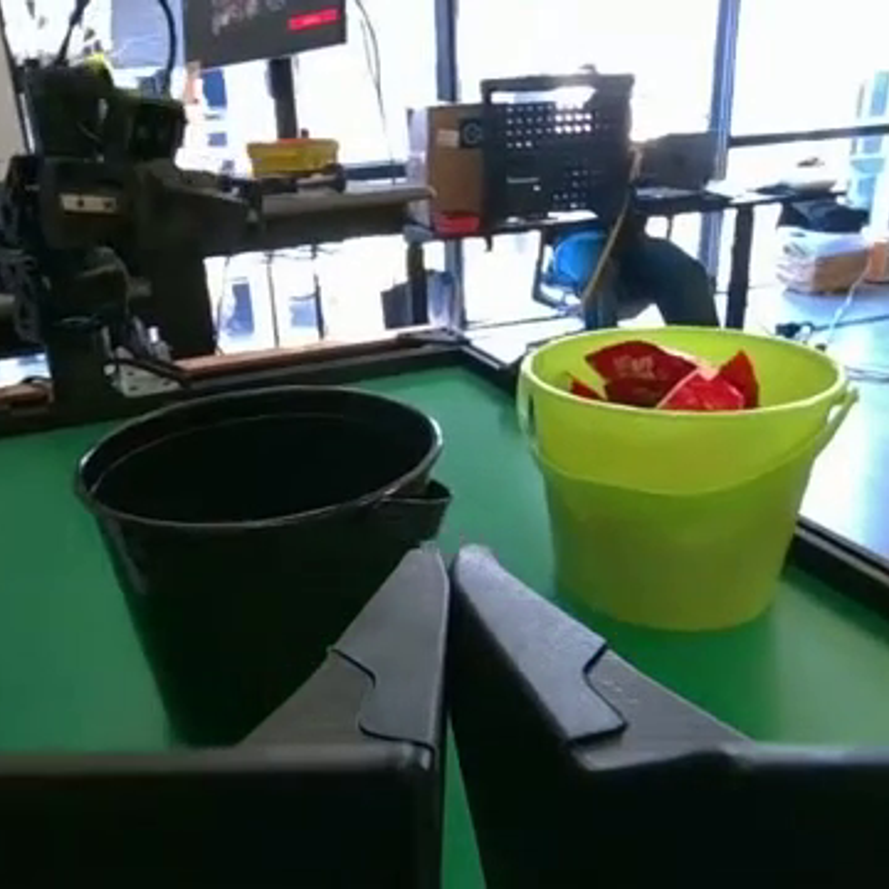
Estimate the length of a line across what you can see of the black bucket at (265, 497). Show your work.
Actual size ≈ 12.2 cm
Opposite edges: (129, 603), (434, 482)
Size in the image = √((434 - 129)² + (603 - 482)²) = 328 px
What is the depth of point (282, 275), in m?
3.368
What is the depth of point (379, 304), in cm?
345.3
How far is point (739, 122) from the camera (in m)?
4.222
